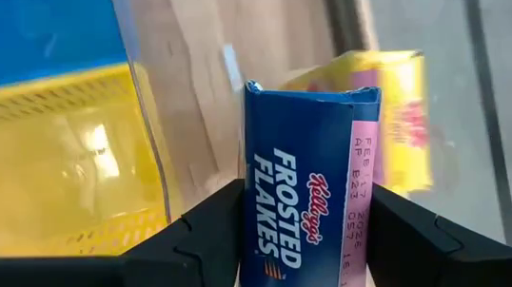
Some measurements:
Operator: How far into the scene is the yellow tray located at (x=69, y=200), counting from the camera? Roughly is fine.
Robot: ~9in
Operator: In this image, is the blue cereal box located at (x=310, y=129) less than 1.1in from the tips of the fingers?
Robot: no
Operator: In this wrist-cam shot, is the yellow tray right of the fingers?
Robot: no
